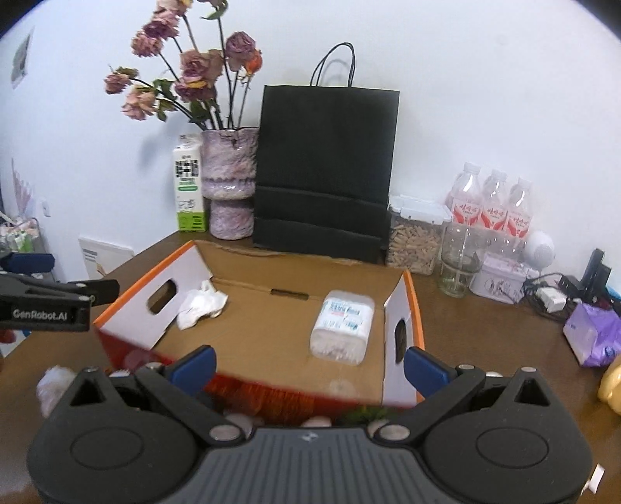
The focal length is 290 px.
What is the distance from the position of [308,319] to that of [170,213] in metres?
0.611

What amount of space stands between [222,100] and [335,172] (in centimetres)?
28.6

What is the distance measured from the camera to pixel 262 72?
506 millimetres

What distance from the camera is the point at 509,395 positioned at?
0.064 meters

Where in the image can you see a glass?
[459, 260]

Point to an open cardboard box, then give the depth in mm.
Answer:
(247,260), 426 mm

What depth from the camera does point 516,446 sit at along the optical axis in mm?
42

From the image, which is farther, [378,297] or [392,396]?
[378,297]

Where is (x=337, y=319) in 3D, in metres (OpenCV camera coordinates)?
(0.030, 0.044, 0.327)

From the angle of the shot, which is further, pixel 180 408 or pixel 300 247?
pixel 300 247

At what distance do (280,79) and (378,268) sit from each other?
0.458 m

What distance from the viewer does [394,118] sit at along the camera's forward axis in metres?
0.394

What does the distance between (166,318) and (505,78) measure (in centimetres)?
73.2

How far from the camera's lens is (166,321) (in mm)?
341

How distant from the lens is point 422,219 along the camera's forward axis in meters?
0.463

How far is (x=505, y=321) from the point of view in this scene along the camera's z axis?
1.326ft

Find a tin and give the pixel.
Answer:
(500, 278)

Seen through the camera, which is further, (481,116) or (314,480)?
(481,116)

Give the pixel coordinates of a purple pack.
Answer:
(594, 332)

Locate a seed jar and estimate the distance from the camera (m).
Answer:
[416, 237], 0.489 m

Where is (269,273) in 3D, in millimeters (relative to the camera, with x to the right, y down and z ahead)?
(-61, -11, 429)

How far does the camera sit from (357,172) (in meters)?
0.463

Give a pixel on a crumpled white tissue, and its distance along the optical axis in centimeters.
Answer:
(202, 303), 36.8 centimeters
